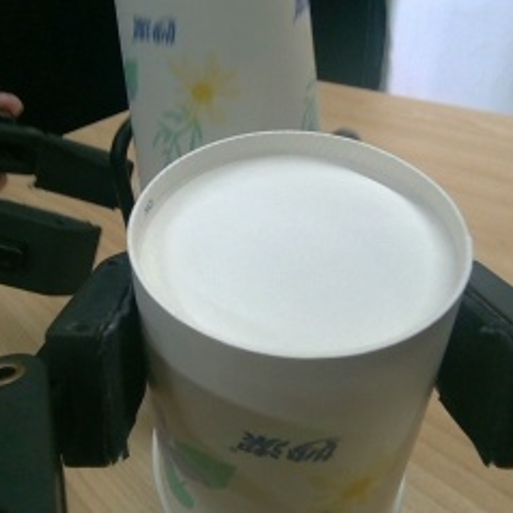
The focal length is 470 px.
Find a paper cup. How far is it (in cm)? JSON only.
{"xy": [300, 240], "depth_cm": 7.7}
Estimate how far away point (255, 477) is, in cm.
7.5
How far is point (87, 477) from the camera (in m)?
0.202
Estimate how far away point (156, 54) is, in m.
0.127
